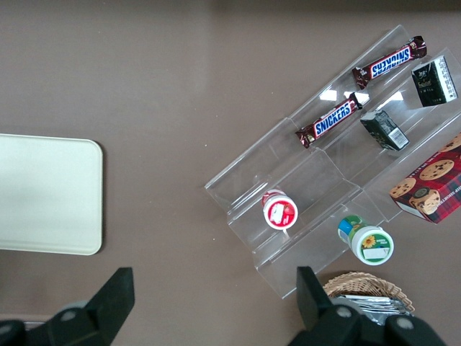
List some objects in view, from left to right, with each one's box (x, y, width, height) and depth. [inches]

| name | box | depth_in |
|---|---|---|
| clear plastic organizer tray | [205, 25, 256, 273] | 23.6 |
| chocolate bar | [296, 93, 66, 55] | 20.7 |
| round wicker basket | [323, 272, 92, 39] | 23.3 |
| white green plastic jar | [338, 215, 56, 50] | 14.8 |
| chocolate bar | [360, 110, 49, 41] | 19.0 |

